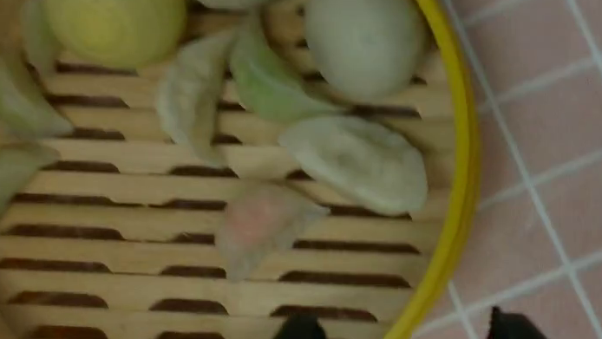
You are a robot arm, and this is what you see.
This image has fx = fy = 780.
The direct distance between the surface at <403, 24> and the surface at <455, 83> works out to 2.8 cm.
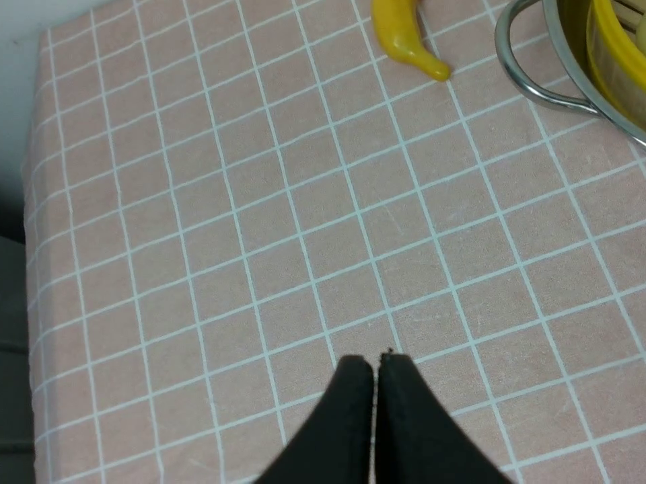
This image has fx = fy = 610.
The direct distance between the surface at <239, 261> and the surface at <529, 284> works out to 20.0 cm.
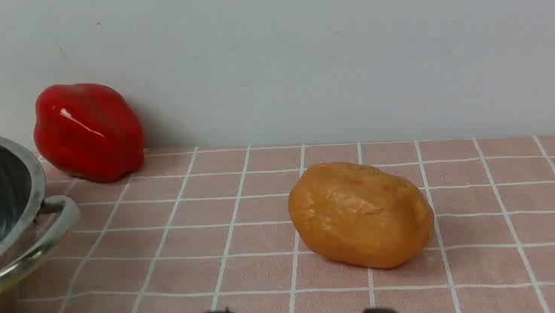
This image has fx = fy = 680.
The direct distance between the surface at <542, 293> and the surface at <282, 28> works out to 29.2 cm.
